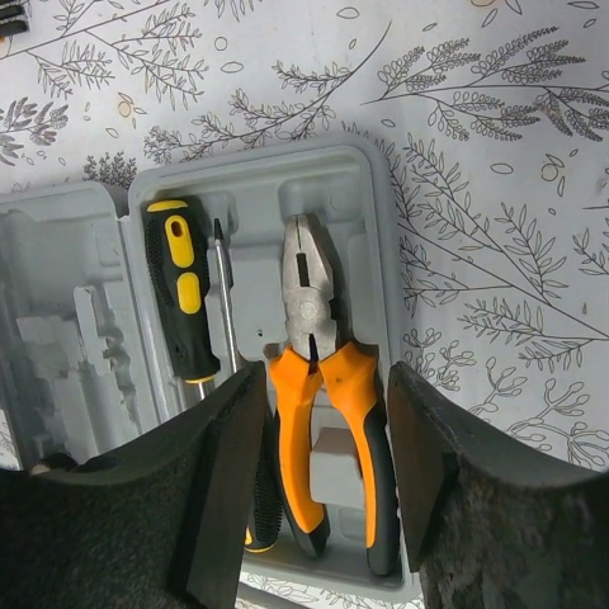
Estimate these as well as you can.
Q1. If the grey tool case located at (74, 364) slid sideways at a constant speed, which way, left or right, would get it out of the photo later?
A1. Right

Q2. If this photo were printed on thin paper and viewed from the printed side, on which side would the grey tool case located at (74, 364) be: right or left?
A2. Left

